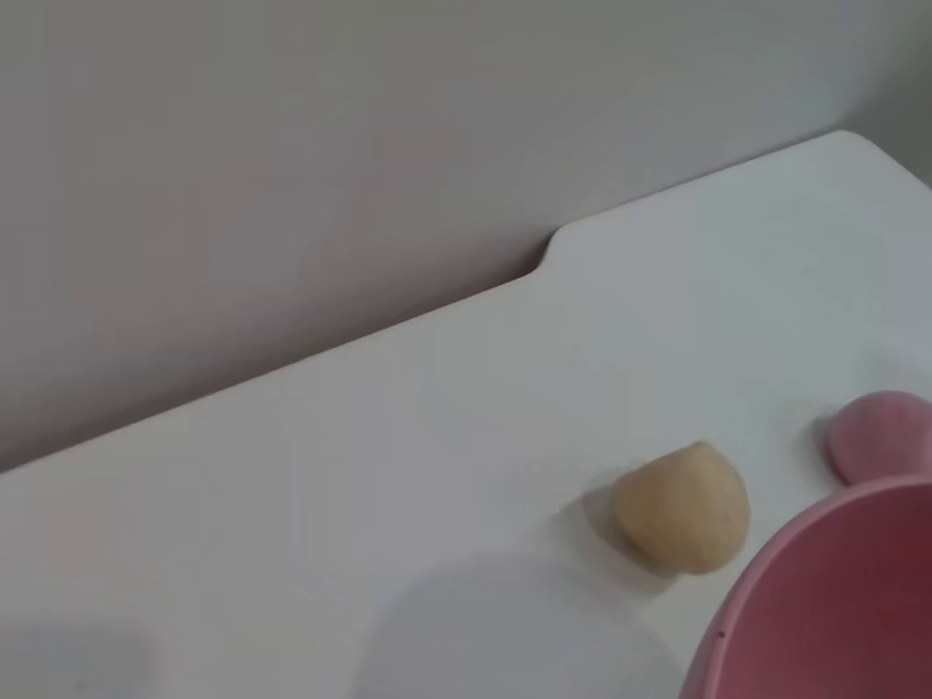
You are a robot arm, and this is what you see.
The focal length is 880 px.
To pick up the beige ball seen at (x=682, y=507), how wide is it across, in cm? about 5.5cm
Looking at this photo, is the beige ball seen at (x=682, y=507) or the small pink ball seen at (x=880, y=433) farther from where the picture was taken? the small pink ball
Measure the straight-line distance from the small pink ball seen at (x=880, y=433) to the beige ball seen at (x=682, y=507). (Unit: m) about 0.155m
